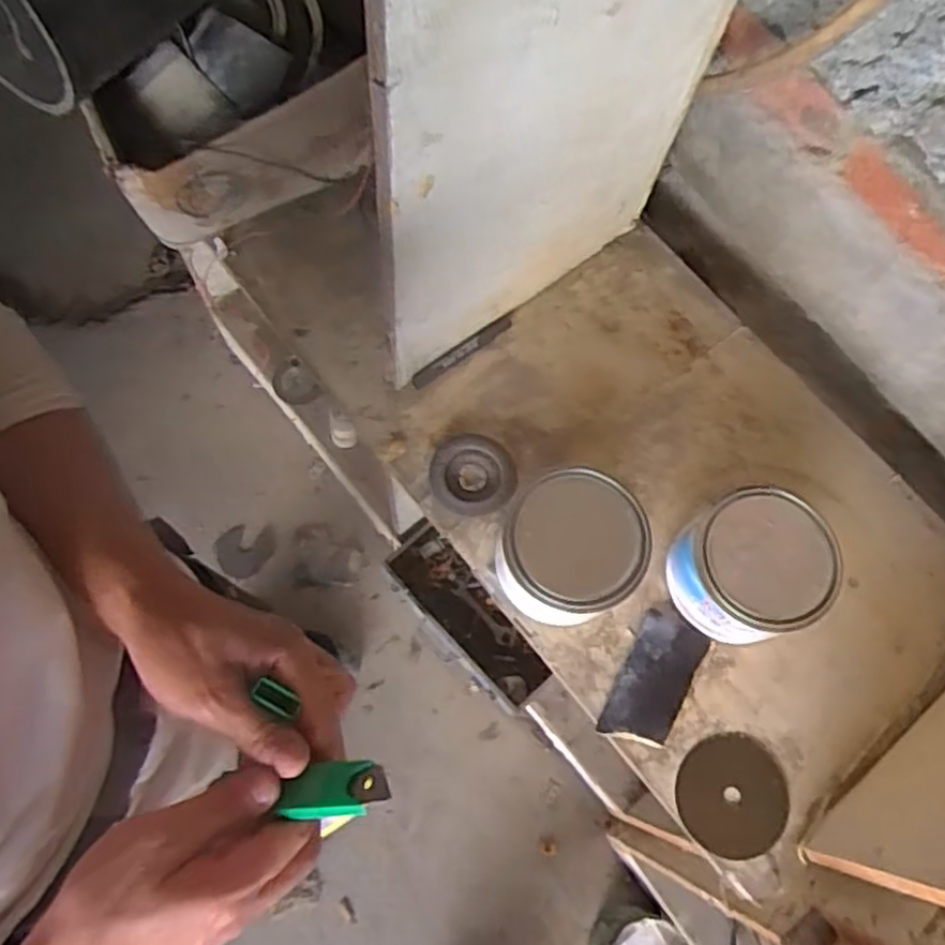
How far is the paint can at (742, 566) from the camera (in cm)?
71.9
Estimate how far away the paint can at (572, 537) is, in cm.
71.0
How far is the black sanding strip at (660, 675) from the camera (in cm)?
72.8
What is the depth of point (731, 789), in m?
0.703
